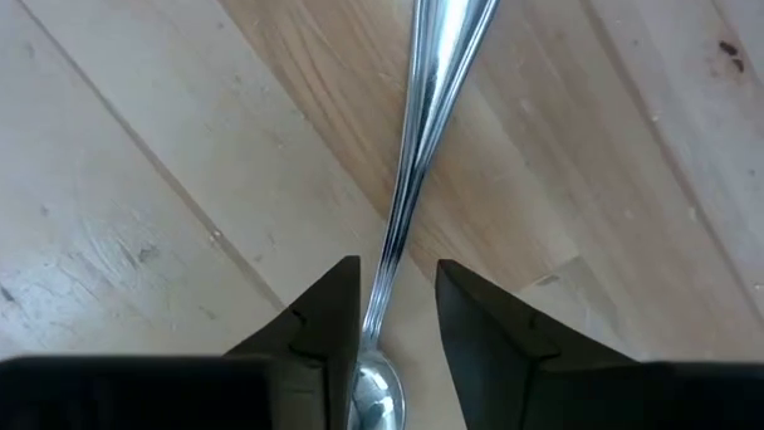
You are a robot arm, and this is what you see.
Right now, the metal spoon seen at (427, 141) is 39 mm from the gripper tips.
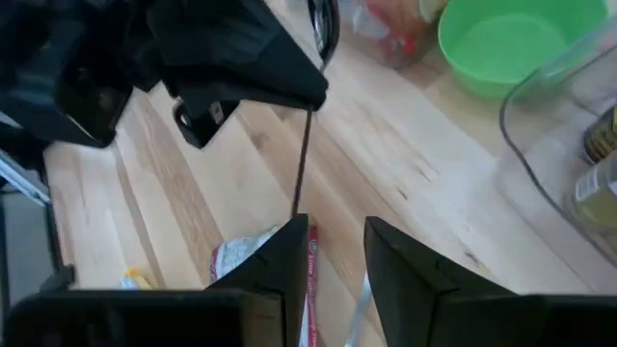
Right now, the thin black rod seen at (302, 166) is 235 mm from the gripper tips.
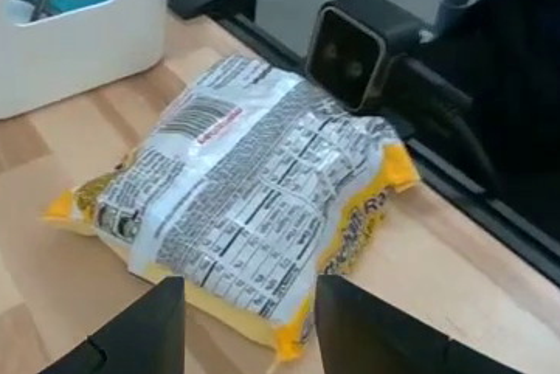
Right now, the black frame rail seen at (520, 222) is 182 mm from the gripper tips.
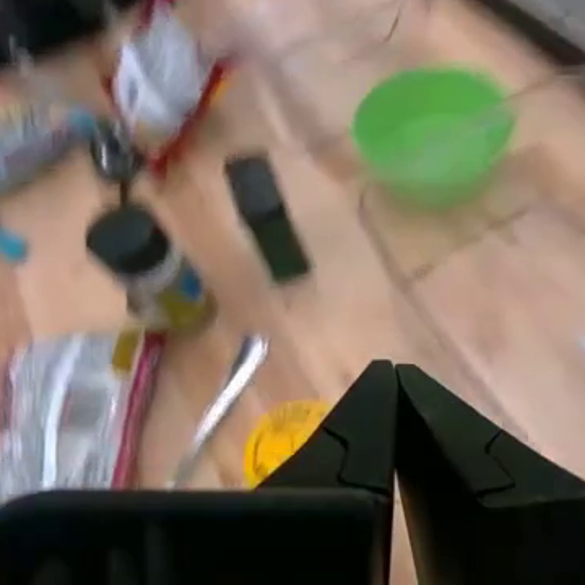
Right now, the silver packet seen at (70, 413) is 283 mm from the gripper tips.
